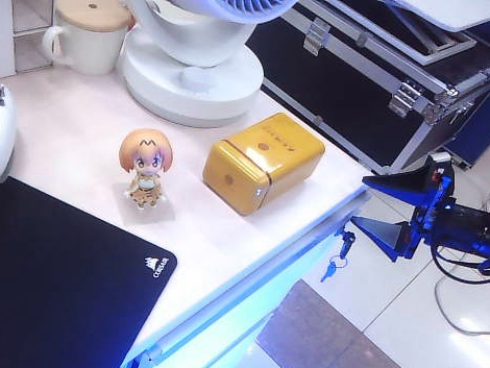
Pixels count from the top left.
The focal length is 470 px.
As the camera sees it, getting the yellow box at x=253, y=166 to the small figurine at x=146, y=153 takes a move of 11.8 cm to the left, 0.0 cm up and 6.7 cm back.
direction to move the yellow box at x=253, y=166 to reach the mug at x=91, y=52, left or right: left
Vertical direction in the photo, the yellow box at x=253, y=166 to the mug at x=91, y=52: up.
